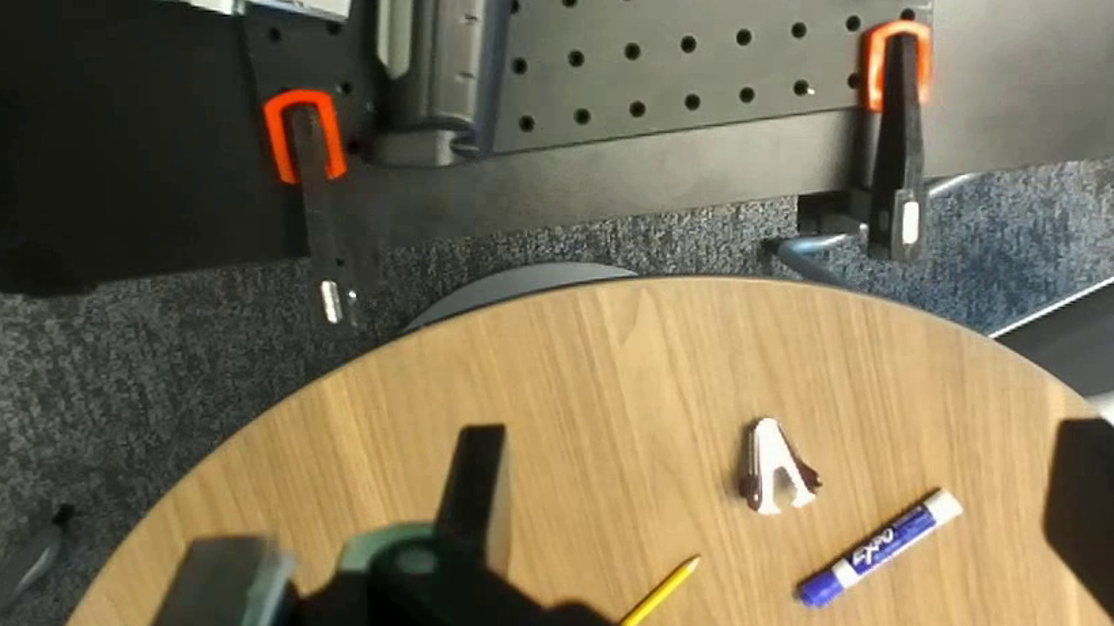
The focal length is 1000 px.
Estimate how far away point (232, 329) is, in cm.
131.8
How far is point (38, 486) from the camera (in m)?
1.354
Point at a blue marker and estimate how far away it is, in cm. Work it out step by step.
Location: (905, 530)
Endpoints: (801, 601), (954, 497)
Span in pixels = sqrt((954 - 801)**2 + (601 - 497)**2) = 185 px
True span ~ 12.8 cm
Depth = focal length * true span / span in pixels = 1000 * 12.8 / 185 = 69.2 cm
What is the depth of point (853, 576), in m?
0.698
